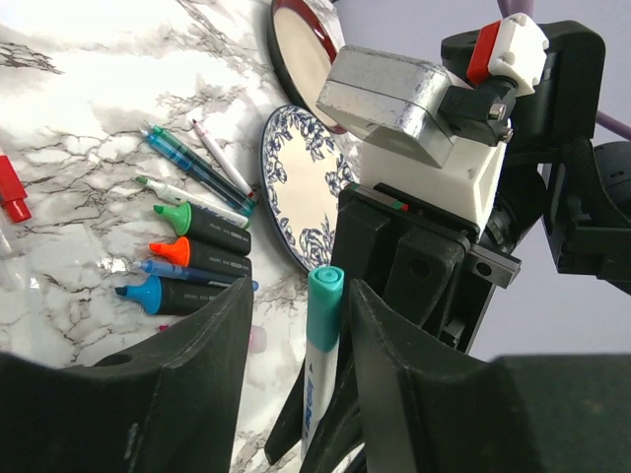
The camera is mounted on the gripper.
[INFO] more distant: point column 356, row 26 or the green cap seen at column 174, row 216: Point column 356, row 26
[INFO] farther target (the orange cap seen at column 167, row 250, point column 44, row 245): The orange cap seen at column 167, row 250
[INFO] pixel of the blue cap: column 141, row 294
[INFO] farther of the white pen seen at column 315, row 394 and point column 18, row 81: Point column 18, row 81
